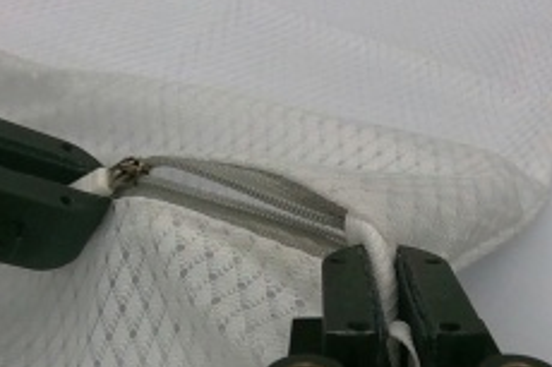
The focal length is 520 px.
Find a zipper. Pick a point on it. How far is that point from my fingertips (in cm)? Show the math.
Where the fingertips would meet: pixel (376, 289), depth ≈ 11.2 cm
Zipper: pixel (246, 195), depth ≈ 12.0 cm
Ahead = object depth − fingertip depth = 12.0 − 11.2 = 0.8 cm
Right of the fingertips ≈ -2.9 cm
Down from the fingertips ≈ -2.1 cm
Straight-line distance = √(ahead² + right² + down²) = √(0.8² + (-2.9)² + (-2.1)²) = 3.7 cm
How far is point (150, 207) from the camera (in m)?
0.12
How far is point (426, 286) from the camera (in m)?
0.09
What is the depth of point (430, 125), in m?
0.24
